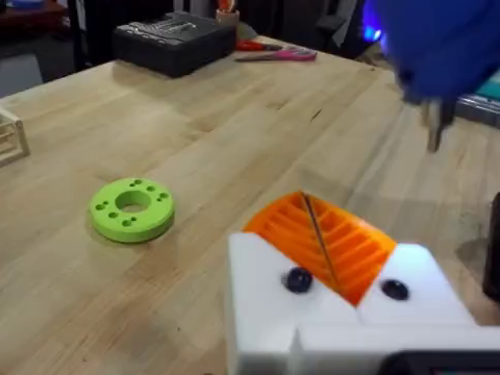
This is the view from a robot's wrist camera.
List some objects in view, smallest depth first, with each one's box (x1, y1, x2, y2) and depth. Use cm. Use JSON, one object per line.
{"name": "green round disc", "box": [89, 178, 174, 243], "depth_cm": 42.3}
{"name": "pink scissors", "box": [235, 47, 317, 63], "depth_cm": 86.7}
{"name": "orange-handled tool", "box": [236, 41, 282, 52], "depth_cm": 88.2}

